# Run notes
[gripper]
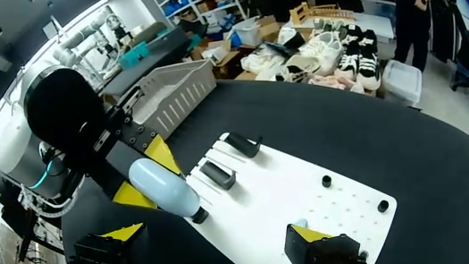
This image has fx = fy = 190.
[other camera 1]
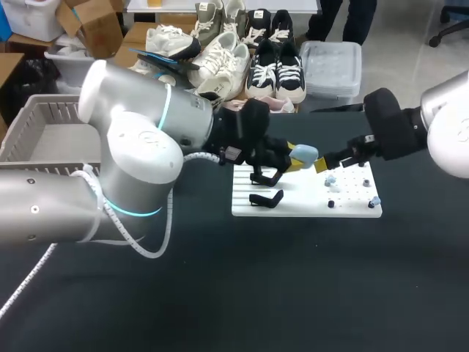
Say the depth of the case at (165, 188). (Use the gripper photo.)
11.5 cm

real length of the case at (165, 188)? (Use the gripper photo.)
5.7 cm

